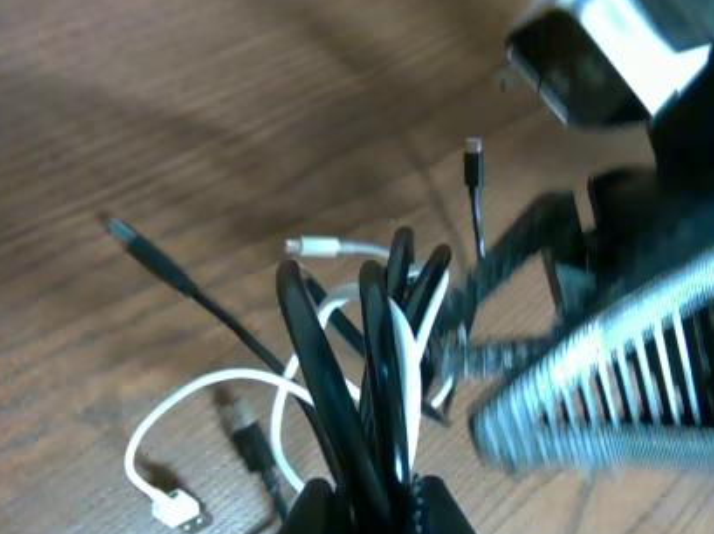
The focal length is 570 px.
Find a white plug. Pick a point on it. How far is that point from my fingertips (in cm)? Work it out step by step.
Where the fingertips would meet: pixel (371, 510), depth ≈ 9.5 cm
White plug: pixel (177, 510), depth ≈ 24.5 cm
Forward = object depth - fingertip depth = 24.5 - 9.5 = 15.0 cm
Right of the fingertips ≈ -8.6 cm
Down from the fingertips ≈ 5.4 cm
Distance = sqrt(forward^2 + right^2 + down^2) = sqrt(15.0^2 + (-8.6)^2 + 5.4^2) = 18.1 cm
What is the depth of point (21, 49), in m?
0.25
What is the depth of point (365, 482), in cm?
8.4
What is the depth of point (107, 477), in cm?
23.6
